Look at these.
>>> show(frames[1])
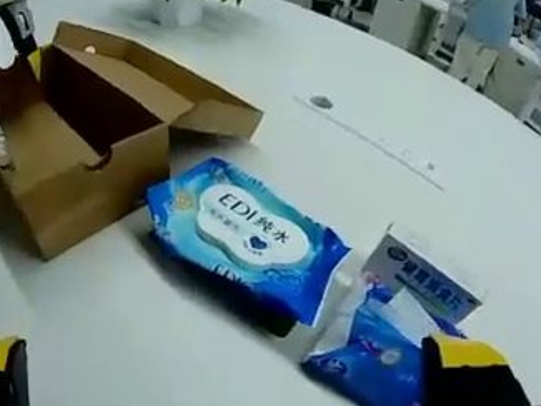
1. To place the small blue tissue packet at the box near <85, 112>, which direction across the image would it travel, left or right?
left
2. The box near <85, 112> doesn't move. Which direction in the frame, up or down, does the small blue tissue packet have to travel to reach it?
up
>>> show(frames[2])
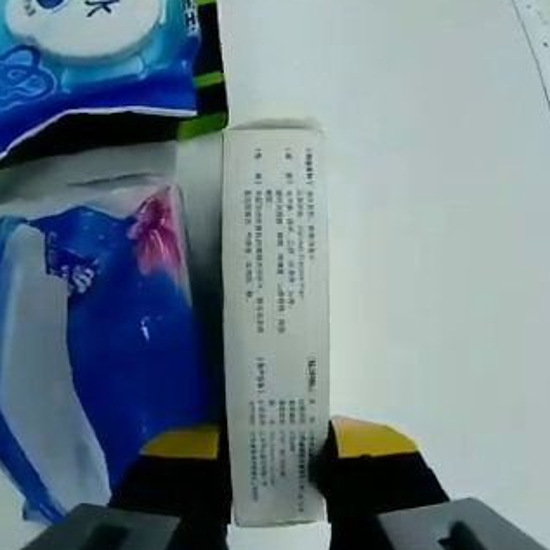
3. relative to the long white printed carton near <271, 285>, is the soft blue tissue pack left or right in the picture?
left
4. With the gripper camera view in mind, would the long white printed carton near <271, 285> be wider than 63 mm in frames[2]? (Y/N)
N
